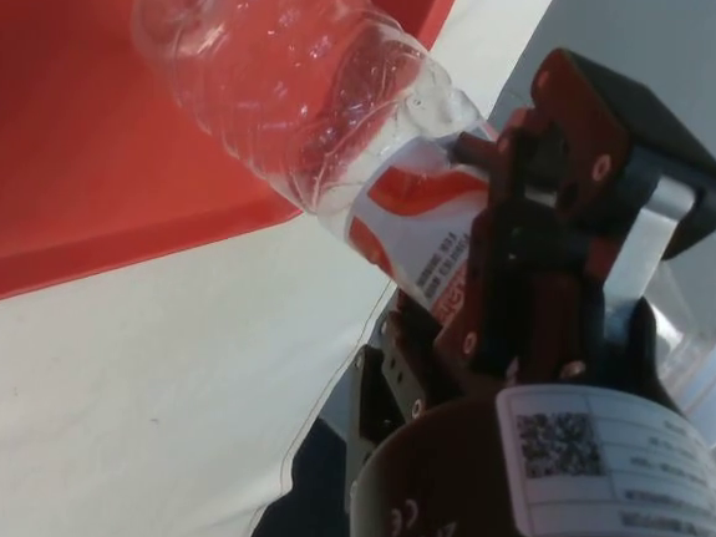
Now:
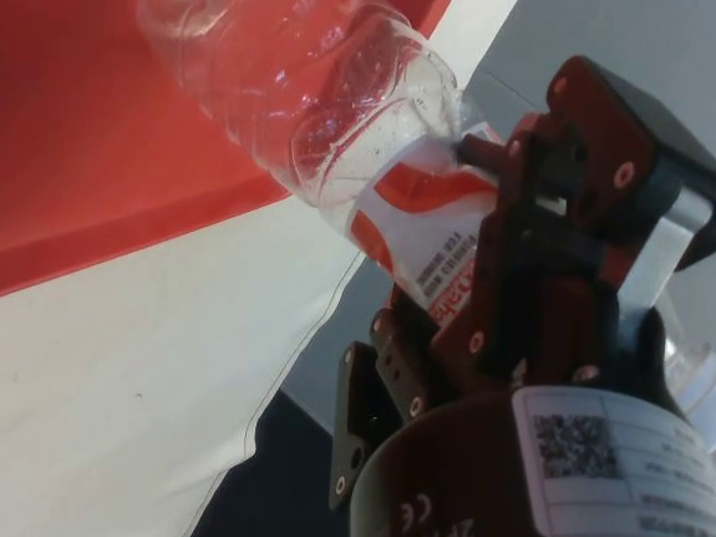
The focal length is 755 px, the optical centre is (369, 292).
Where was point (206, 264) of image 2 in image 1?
[219, 284]
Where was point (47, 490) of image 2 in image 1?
[70, 510]
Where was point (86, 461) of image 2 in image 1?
[109, 483]
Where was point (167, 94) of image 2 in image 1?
[156, 104]
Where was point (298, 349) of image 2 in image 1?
[333, 381]
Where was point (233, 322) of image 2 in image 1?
[256, 346]
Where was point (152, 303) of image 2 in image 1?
[165, 321]
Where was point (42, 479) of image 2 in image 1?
[63, 498]
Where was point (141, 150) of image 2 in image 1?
[134, 160]
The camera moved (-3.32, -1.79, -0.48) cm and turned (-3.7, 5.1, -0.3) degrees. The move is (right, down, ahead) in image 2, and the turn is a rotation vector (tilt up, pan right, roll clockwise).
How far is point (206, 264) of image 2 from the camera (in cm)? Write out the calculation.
In image 1: (219, 284)
Lens distortion: small
Corrected for the turn = (219, 284) rotated by (3.7, -5.1, 0.3) degrees = (147, 233)
Shift in x = 147 - 206 = -59 px
Pixels from centre = 147 - 369 = -222 px
Depth = (focal length * move right - pixels from centre * move ahead) / shift = (755 * (-3.32) - (-222) * (-0.48)) / (-59) = (-2506.6 - 106.56) / (-59) = -2613.16 / (-59) = 44.3 cm
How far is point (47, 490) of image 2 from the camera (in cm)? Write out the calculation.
In image 1: (70, 510)
Lens distortion: small
Corrected for the turn = (70, 510) rotated by (3.7, -5.1, 0.3) degrees = (-6, 464)
Shift in x = -6 - 47 = -53 px
Pixels from centre = -6 - 369 = -375 px
Depth = (focal length * move right - pixels from centre * move ahead) / shift = (755 * (-3.32) - (-375) * (-0.48)) / (-53) = (-2506.6 - 180) / (-53) = -2686.6 / (-53) = 50.7 cm
